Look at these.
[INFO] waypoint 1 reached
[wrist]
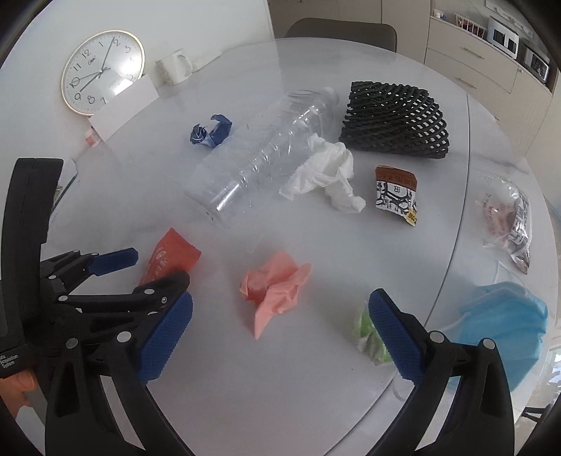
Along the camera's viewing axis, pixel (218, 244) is 7 inches out.
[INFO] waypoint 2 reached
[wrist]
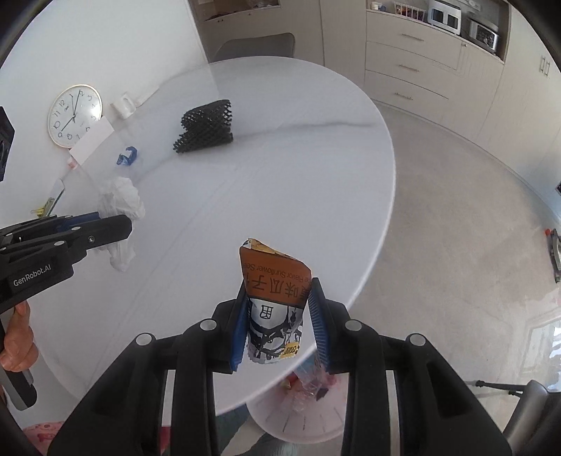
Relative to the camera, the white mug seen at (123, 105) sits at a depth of 22 inches.
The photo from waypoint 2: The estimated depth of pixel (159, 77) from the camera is 28 inches.
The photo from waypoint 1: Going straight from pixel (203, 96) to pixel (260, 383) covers 19 inches.
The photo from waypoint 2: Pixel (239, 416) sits 18 inches from the camera.
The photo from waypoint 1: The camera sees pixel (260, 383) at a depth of 5 inches.
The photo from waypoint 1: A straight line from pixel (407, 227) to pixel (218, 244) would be 7 inches long.
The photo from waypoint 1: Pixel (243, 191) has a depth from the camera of 6 inches.
